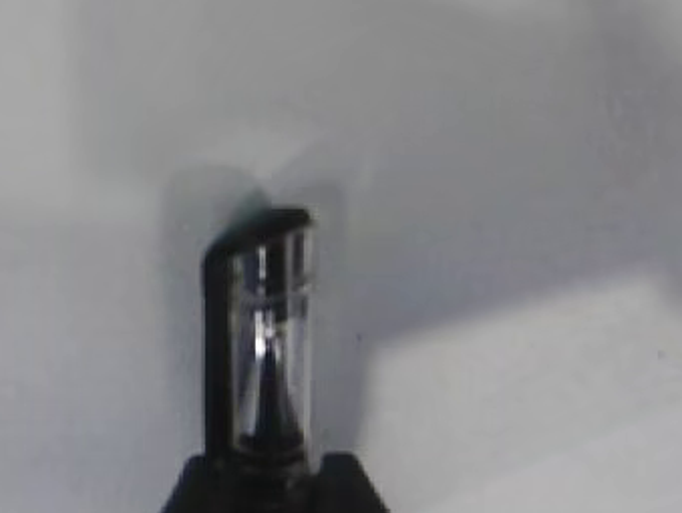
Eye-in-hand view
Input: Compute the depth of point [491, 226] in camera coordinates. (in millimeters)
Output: 114 millimeters.
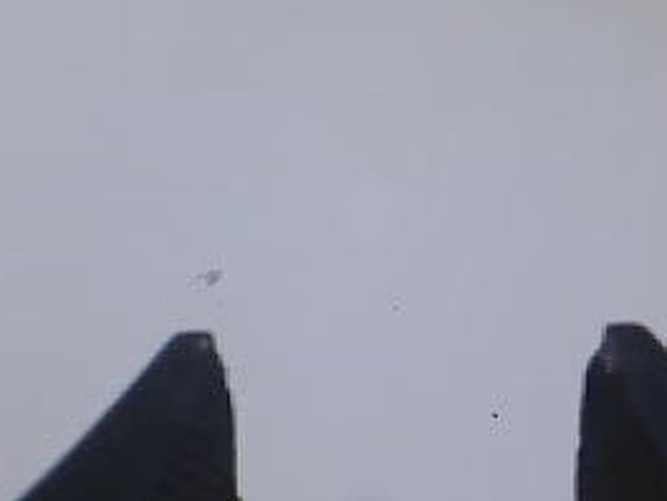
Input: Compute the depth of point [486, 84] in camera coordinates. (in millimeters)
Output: 429 millimeters.
